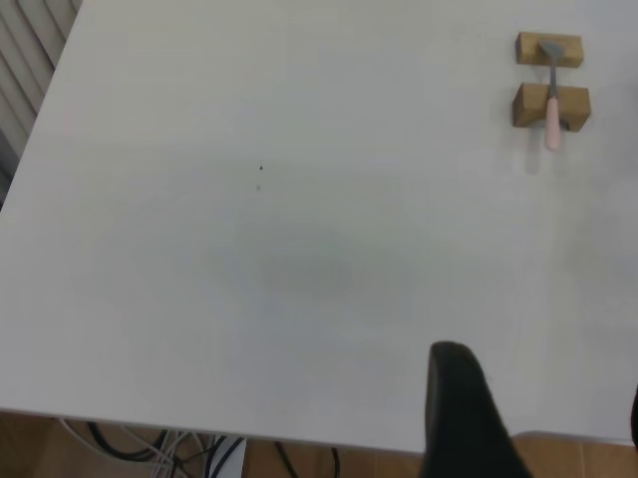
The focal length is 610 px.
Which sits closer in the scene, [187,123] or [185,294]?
[185,294]

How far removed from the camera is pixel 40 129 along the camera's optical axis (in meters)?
0.58

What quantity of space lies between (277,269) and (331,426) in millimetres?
138

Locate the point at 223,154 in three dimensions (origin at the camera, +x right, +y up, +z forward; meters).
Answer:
(-0.096, 0.086, 0.573)

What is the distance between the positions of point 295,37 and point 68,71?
9.08 inches

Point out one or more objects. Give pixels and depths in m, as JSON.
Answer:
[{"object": "spoon", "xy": [552, 99], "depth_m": 0.550}]

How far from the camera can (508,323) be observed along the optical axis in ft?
1.65

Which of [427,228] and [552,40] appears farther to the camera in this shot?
[552,40]

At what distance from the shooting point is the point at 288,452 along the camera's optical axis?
1.35 meters

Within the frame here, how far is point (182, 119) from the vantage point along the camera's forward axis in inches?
23.24

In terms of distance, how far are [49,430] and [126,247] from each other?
1.10 meters

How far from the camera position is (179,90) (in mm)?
606

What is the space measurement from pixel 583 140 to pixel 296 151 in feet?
0.89

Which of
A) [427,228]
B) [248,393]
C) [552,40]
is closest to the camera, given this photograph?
[248,393]

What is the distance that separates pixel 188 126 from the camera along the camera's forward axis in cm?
58.7

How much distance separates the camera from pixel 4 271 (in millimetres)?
522

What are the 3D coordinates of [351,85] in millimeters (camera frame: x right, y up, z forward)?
(25, 161, 609)

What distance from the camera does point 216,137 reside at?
0.58 meters
